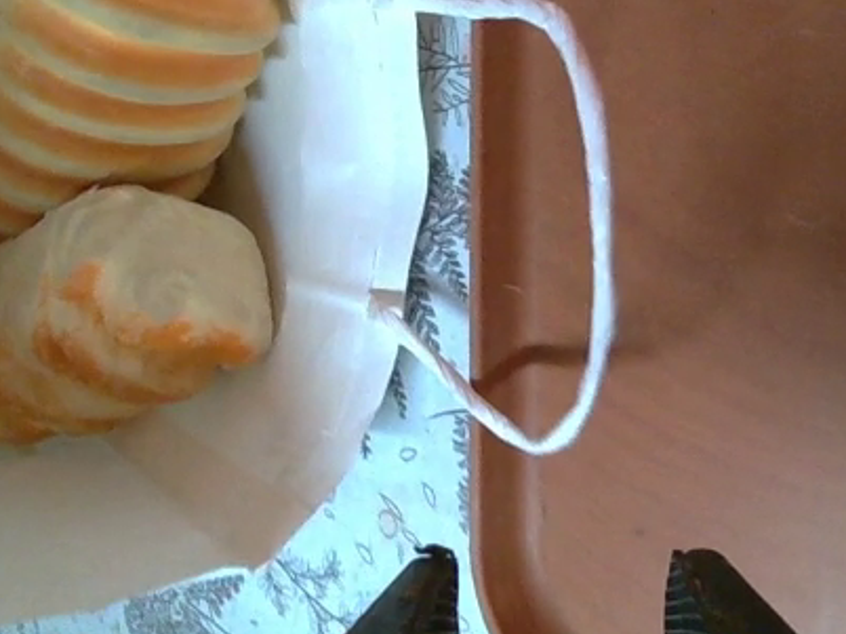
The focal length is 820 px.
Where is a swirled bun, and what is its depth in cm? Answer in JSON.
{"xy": [89, 312], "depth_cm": 19.5}
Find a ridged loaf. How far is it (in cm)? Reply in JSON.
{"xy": [135, 17], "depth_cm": 18.1}
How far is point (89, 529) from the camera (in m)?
0.205
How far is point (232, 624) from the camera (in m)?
0.272
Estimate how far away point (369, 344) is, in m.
0.213
